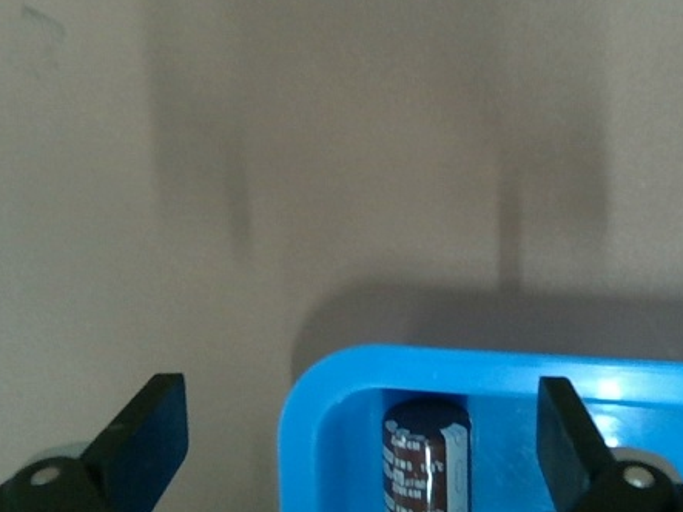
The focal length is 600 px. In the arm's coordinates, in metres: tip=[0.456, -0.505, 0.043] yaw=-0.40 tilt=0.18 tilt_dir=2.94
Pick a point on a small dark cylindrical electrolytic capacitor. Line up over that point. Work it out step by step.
Small dark cylindrical electrolytic capacitor: at (427, 431)
Spot straight below the gripper: (377, 377)
Error right in the picture ≈ 0.015 m
Error up in the picture ≈ -0.018 m
Picture right, in the arm's axes = (cos(yaw), sin(yaw)) = (cos(-0.40), sin(-0.40)) = (0.921, -0.389)
Picture up, in the arm's axes = (-sin(yaw), cos(yaw)) = (0.389, 0.921)
Move = error right · picture right + error up · picture up = 0.015 · (0.921, -0.389) + (-0.018) · (0.389, 0.921) = (0.007, -0.022) m
Target = tip + move = (0.456, -0.505) + (0.007, -0.022) = (0.463, -0.527) m
Length of the move = √(0.007² + (-0.022)²) = 0.023 m
Already lined up (within 0.02 m)? 0.023 ≥ 0.02, so no
